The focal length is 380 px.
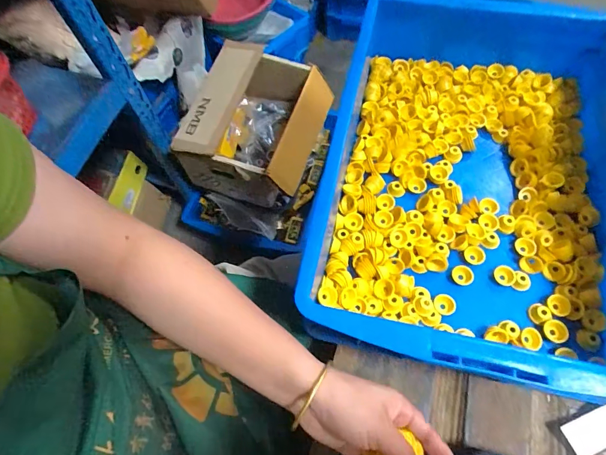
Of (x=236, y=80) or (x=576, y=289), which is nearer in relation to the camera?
(x=576, y=289)

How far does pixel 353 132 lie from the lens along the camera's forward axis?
56.1cm

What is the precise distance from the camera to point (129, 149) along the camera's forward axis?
94.7 centimetres

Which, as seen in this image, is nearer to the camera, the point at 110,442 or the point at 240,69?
the point at 110,442

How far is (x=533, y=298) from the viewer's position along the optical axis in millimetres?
447

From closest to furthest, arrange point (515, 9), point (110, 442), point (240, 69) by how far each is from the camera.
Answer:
point (110, 442)
point (515, 9)
point (240, 69)

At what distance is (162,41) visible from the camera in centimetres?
85.7

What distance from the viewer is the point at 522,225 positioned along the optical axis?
0.481 m

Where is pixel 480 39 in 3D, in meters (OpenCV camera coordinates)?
(0.266, -0.282, 0.571)

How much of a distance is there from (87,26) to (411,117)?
1.737 feet

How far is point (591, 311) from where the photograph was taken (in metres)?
0.430

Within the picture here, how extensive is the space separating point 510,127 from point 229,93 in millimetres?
660

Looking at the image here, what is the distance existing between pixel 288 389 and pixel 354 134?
380mm

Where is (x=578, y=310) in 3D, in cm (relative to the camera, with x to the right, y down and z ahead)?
(31.4, 9.5, 43.4)

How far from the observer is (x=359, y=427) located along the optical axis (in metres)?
0.292

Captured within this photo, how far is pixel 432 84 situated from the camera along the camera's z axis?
58.9 cm

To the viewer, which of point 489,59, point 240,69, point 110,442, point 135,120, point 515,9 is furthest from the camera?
point 240,69

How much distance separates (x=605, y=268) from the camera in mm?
432

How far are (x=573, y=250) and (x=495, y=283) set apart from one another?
0.102m

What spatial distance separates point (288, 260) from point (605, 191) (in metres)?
0.409

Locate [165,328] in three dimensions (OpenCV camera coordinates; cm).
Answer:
(-12.2, 9.0, 34.0)

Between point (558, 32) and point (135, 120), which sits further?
point (135, 120)

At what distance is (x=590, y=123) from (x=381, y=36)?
32.2cm
